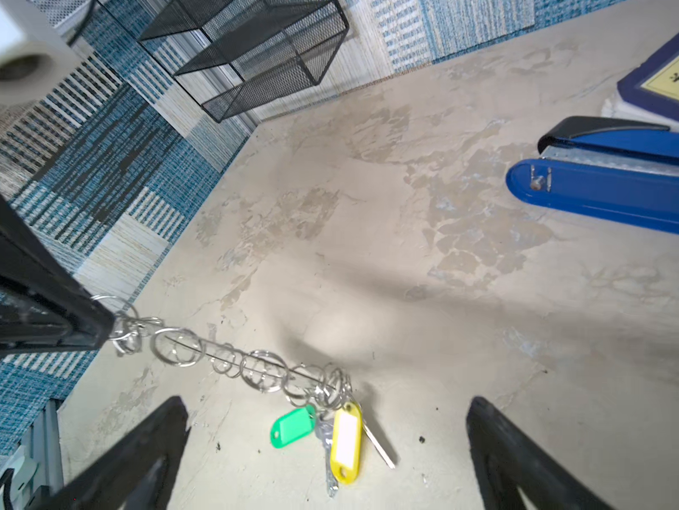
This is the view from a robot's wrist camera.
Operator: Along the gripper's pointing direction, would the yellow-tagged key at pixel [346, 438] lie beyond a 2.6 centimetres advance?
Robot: yes
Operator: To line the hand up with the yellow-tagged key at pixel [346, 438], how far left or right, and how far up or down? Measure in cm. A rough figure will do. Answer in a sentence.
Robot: I'd say 2 centimetres to the right and 11 centimetres down.
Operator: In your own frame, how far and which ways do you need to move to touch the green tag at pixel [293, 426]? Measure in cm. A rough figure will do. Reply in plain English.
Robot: To get to the green tag at pixel [293, 426]: 3 centimetres to the left, 13 centimetres down and 9 centimetres forward.
